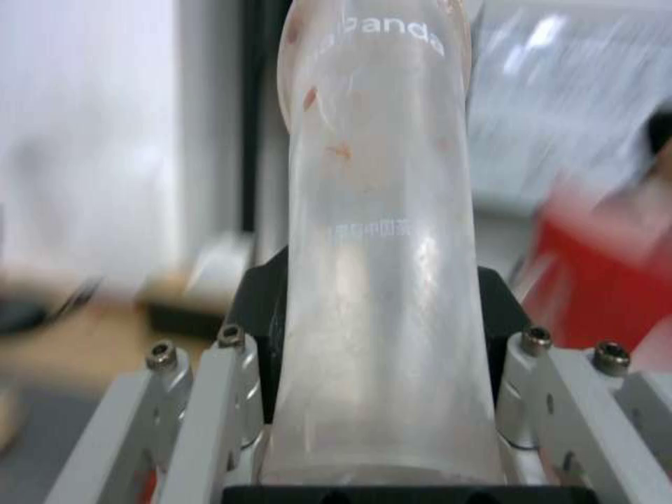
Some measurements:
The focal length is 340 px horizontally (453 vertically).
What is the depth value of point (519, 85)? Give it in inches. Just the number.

86.6

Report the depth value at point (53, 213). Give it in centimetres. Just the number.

75.0

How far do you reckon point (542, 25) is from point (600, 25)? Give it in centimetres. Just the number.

32.9

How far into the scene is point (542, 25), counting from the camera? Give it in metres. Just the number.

2.124

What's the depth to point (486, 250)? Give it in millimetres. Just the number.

2639

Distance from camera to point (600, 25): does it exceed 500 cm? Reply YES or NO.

NO

